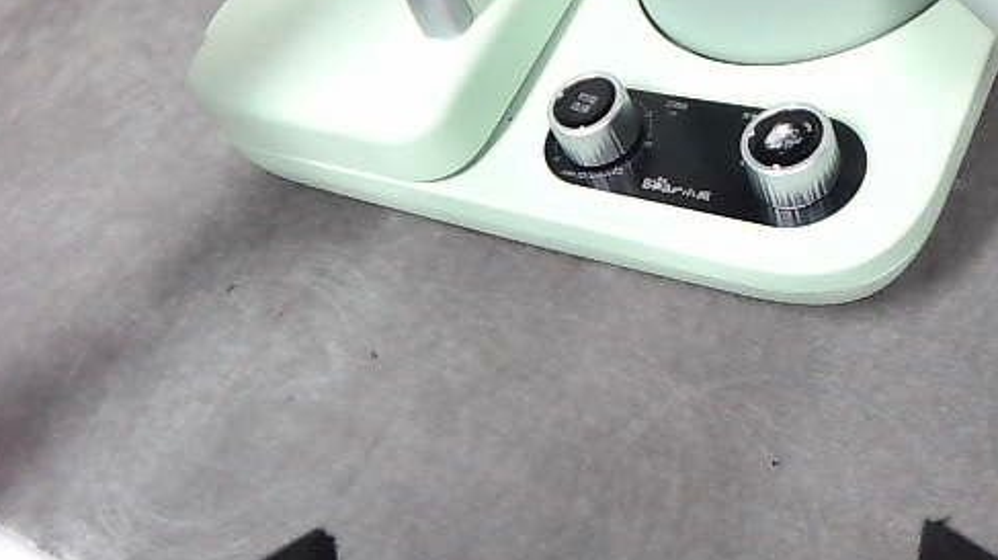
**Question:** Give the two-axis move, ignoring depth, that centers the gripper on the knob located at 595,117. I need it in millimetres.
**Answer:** 13 mm to the left, 21 mm up.

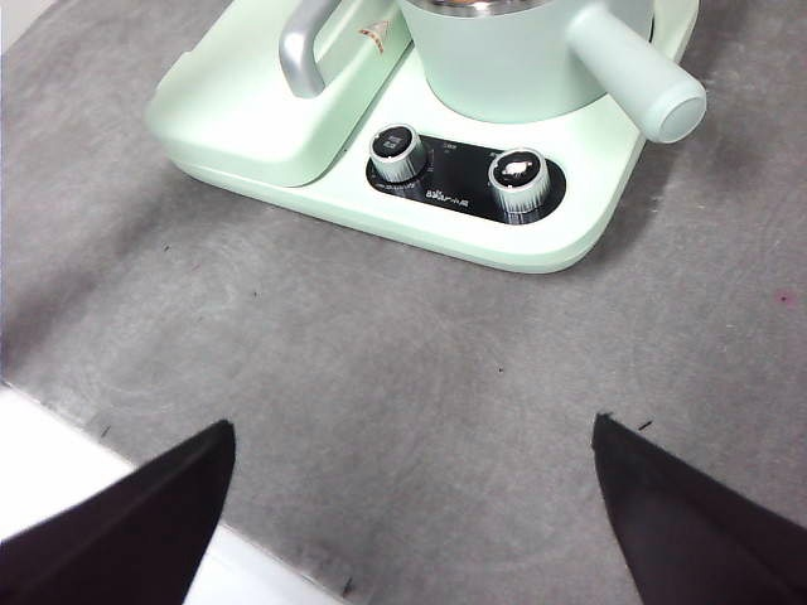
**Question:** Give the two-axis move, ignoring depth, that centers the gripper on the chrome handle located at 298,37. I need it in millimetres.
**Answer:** 73 mm to the left, 97 mm up.

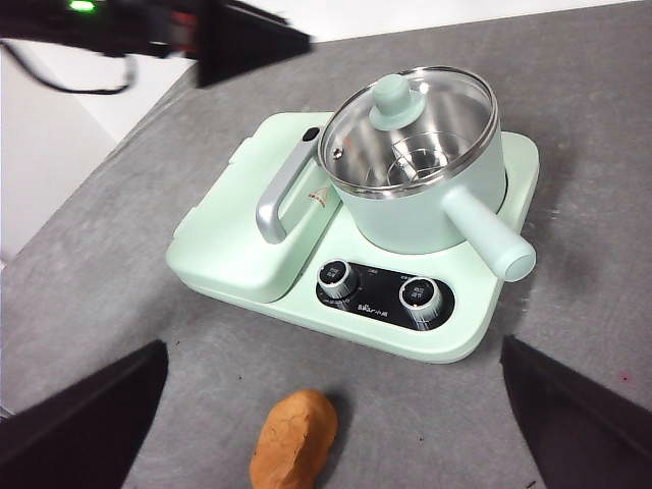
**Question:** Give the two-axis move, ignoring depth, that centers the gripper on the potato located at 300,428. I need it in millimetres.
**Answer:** 28 mm to the left, 203 mm down.

